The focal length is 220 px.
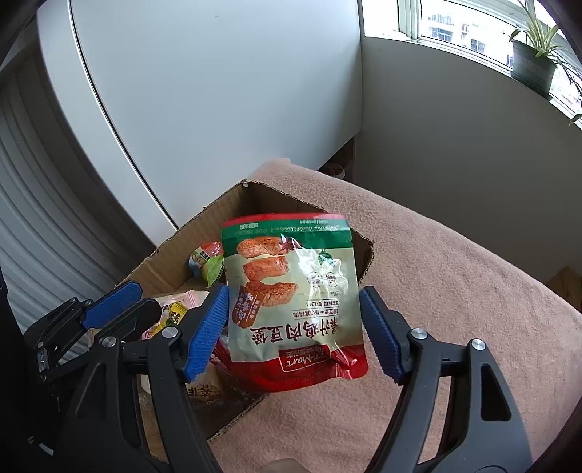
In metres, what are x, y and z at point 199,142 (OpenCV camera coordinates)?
(-0.121, -0.114, 0.260)

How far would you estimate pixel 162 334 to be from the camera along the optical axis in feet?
0.225

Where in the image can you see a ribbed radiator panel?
(44, 226)

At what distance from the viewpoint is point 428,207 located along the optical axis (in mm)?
672

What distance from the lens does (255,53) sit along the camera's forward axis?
9.91 inches

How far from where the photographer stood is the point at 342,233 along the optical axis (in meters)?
0.123

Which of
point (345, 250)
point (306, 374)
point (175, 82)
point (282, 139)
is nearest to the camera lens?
point (306, 374)

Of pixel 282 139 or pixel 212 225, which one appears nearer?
pixel 212 225

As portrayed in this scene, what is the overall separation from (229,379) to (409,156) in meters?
0.705

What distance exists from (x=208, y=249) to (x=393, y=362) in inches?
8.41

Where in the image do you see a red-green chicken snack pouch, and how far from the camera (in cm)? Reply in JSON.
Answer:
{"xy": [291, 298], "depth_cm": 10.3}

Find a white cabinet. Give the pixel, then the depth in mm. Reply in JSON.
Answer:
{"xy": [200, 91], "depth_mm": 223}

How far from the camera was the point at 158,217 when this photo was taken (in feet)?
0.816

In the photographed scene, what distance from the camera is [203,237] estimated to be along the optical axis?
0.763 feet

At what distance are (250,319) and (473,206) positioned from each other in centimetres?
74.6

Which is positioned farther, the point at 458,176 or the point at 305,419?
the point at 458,176

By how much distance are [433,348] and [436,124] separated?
631 millimetres

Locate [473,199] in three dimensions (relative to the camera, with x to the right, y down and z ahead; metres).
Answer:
(0.563, -0.093, 0.525)

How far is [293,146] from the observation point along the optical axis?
425 millimetres

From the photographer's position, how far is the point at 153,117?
0.192 meters
